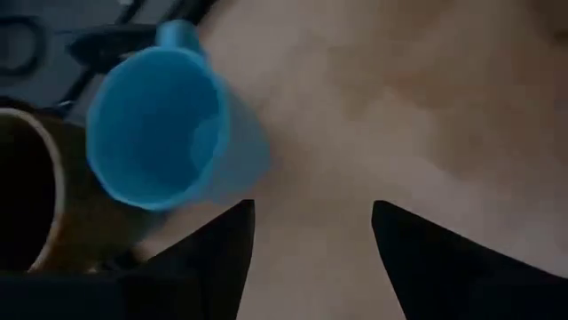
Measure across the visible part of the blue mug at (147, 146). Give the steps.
Actual span ≈ 8.6 cm
Edge pixels: (99, 180), (229, 90)
Apparent span = √((229 − 99)² + (180 − 90)²) = 158 px
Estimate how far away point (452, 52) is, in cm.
21.2
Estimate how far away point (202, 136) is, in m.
0.242
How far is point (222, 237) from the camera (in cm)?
7.3
